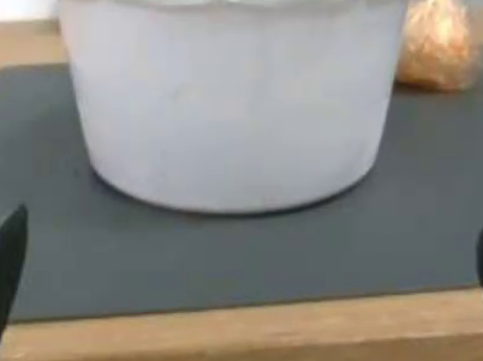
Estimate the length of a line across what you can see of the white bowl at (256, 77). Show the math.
Real span ≈ 18.6 cm
Edge pixels: (72, 77), (393, 77)
Span in the image = 393 − 72 = 321 px
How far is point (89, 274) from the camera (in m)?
0.303
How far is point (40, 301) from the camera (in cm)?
28.5
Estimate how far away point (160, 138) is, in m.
0.318
